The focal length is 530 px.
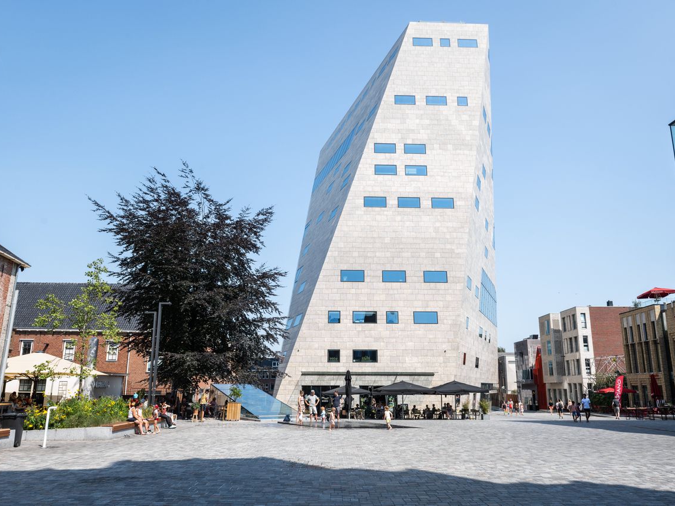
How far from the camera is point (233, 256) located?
3436cm

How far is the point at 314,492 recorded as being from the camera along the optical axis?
9609 millimetres

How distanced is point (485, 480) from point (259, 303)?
2519 centimetres

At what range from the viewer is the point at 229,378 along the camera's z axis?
3248cm

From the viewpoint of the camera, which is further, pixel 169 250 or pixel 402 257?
pixel 402 257

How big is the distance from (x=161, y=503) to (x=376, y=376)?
35.6 metres

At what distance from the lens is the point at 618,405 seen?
4350 centimetres

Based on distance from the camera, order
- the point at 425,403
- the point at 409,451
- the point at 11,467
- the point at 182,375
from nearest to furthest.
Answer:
the point at 11,467 < the point at 409,451 < the point at 182,375 < the point at 425,403

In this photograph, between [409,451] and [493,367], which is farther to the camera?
[493,367]

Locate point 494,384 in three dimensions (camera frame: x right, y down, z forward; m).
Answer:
(18.00, 15.04, 60.32)

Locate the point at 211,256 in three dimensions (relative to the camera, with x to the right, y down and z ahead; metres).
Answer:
(-7.85, 0.24, 33.46)

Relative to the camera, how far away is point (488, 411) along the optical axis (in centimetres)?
4732

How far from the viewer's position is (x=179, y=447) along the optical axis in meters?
17.4

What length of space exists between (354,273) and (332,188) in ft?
47.1

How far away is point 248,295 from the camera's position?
34837 millimetres

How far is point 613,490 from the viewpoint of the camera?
969 centimetres

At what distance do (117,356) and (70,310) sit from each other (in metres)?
8.62

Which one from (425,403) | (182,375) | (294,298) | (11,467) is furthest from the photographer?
(294,298)

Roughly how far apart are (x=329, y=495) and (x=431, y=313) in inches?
1420

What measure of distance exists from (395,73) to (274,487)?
47.3 metres

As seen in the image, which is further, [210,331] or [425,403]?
[425,403]

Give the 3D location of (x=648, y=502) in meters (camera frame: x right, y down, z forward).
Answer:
(5.12, 4.11, 8.60)

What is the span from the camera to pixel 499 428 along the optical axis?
2806 centimetres
